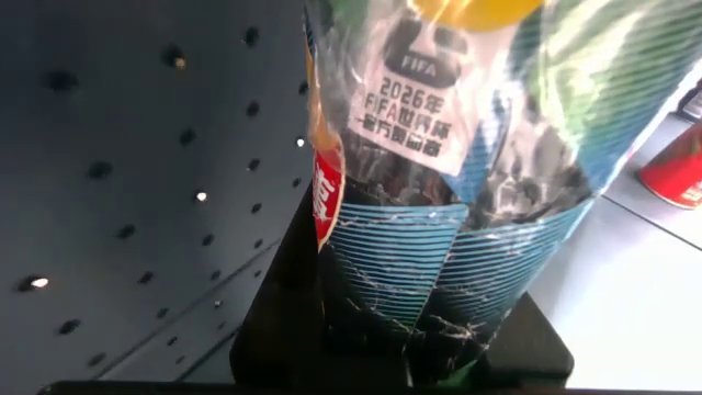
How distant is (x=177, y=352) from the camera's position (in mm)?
166

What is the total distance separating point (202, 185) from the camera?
0.12 m

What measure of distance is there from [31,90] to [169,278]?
0.08 meters

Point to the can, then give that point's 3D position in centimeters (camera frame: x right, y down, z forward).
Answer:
(684, 170), at (35.2, -3.3, 37.3)

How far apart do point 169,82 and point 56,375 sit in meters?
0.10

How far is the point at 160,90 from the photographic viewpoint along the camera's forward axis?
0.09 meters

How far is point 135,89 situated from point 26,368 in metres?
0.09

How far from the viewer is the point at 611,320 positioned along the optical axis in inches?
10.71

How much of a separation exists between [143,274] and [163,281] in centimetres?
1.1

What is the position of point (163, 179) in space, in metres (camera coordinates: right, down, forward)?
(-0.056, -0.007, 0.107)

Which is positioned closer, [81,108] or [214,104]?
[81,108]

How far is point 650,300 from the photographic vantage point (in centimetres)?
29.6

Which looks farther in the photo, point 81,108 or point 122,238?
point 122,238

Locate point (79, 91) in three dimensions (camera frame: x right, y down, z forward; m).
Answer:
(-0.059, -0.024, 0.077)

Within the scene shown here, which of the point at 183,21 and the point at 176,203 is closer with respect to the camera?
the point at 183,21

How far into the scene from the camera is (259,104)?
0.12m

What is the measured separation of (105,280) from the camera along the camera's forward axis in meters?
0.11

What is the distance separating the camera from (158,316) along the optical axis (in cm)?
14.1
